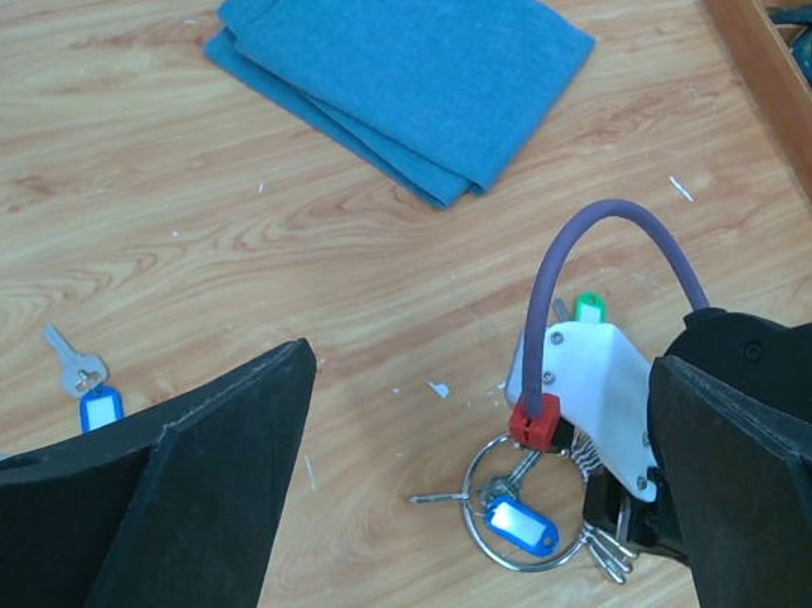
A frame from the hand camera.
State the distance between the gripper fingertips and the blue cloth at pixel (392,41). ~384 millimetres
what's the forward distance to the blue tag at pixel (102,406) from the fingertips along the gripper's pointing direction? ~83 millimetres
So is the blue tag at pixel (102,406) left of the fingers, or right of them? left
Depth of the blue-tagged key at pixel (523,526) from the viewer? ~352 millimetres
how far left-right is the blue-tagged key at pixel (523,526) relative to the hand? 25 millimetres right
